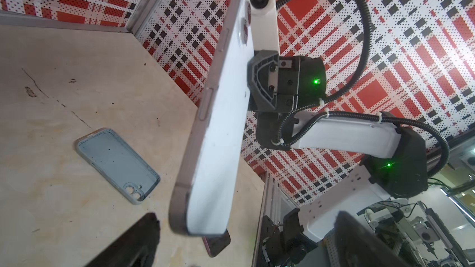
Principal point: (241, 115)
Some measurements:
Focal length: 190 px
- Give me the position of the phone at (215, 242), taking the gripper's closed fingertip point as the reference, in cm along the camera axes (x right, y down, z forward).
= (-6.8, 21.0, 32.2)
